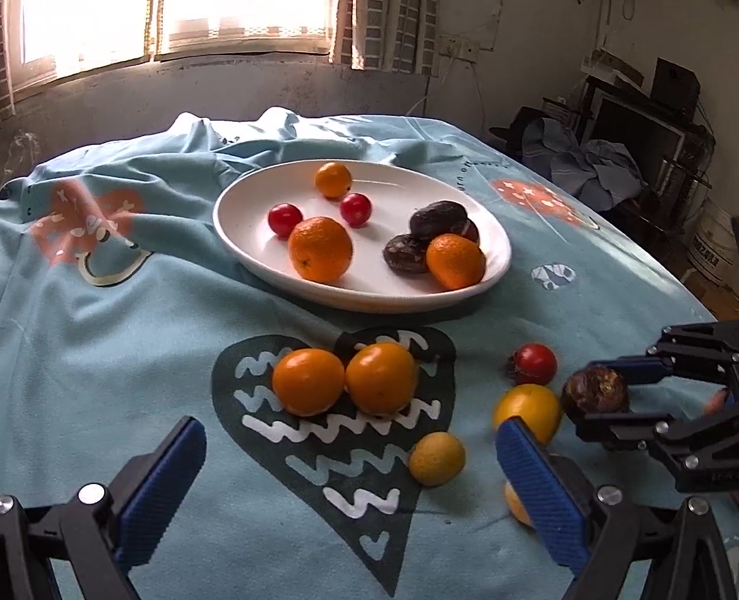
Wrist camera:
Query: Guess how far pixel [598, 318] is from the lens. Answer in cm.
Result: Around 27.8 cm.
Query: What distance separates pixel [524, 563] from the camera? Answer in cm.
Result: Around 12.8 cm.
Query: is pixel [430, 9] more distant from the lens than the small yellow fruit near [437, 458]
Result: Yes.
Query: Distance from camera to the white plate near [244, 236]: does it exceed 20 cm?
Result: Yes.
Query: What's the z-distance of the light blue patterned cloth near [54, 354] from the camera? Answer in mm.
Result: Around 165 mm.
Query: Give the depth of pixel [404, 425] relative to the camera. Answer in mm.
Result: Around 190 mm.
